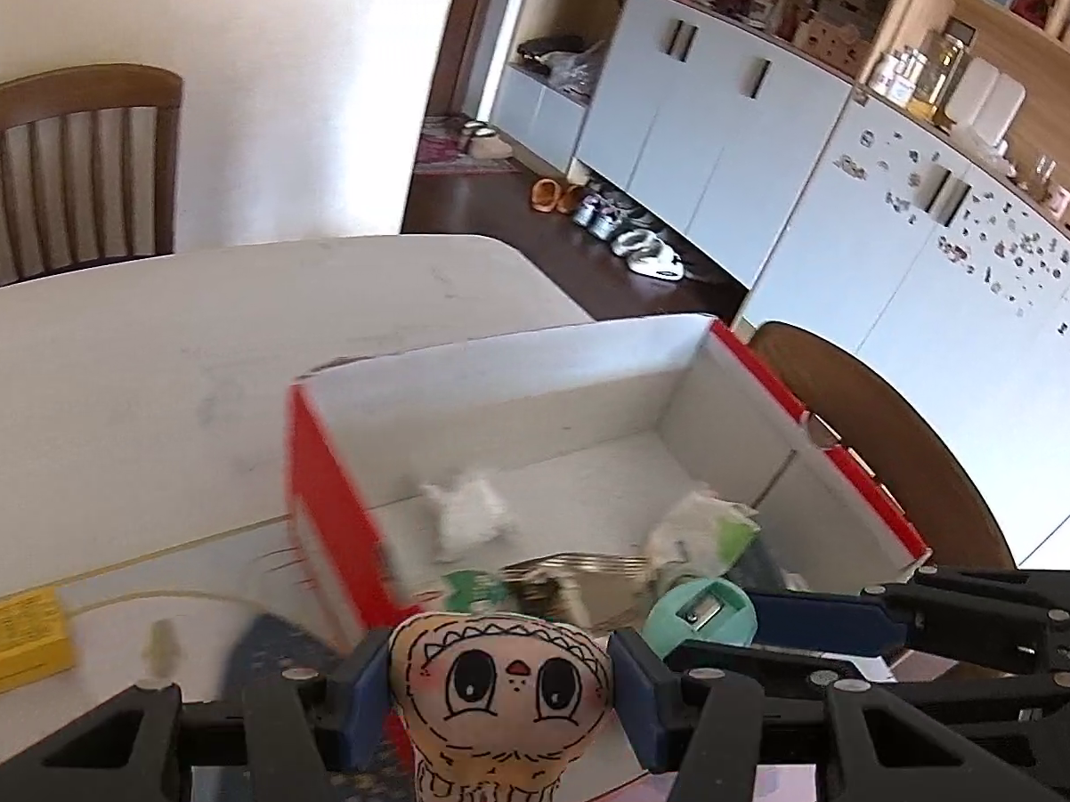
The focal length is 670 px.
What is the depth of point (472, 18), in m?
2.580
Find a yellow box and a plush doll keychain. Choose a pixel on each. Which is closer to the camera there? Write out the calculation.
Yellow box: at (12, 643), depth ≈ 23.8 cm
Plush doll keychain: at (502, 699), depth ≈ 13.1 cm
Depths: 13.1 < 23.8
Closer: plush doll keychain
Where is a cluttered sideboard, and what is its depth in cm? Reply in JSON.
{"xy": [943, 141], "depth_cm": 136.0}
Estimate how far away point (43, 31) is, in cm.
67.9
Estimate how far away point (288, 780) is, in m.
0.071
